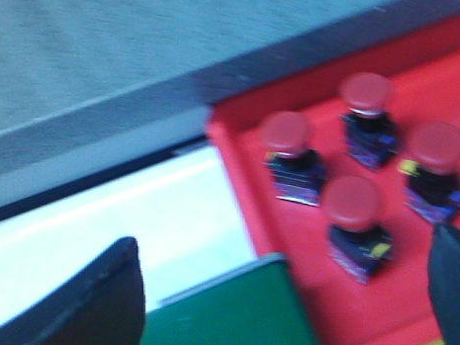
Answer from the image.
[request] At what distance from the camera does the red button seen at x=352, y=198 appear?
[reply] Its depth is about 11.8 inches.
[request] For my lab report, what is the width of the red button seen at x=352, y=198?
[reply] About 1.4 inches, judging by the image.
